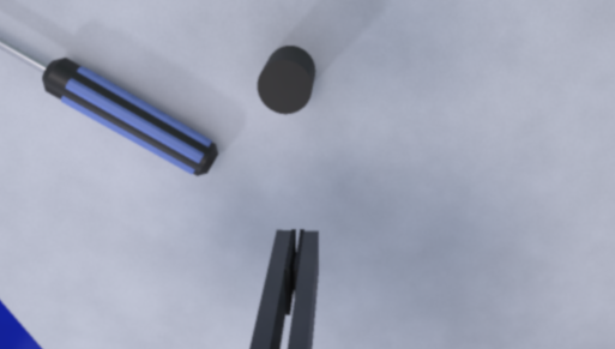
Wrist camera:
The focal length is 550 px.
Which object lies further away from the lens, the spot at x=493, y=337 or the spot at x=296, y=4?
The spot at x=493, y=337 is further.
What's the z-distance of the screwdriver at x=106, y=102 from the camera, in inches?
It's about 8.4 in away.
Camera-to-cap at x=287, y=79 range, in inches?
Roughly 7.6 in from the viewpoint.
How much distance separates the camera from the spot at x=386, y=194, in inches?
I'd estimate 9.4 in.
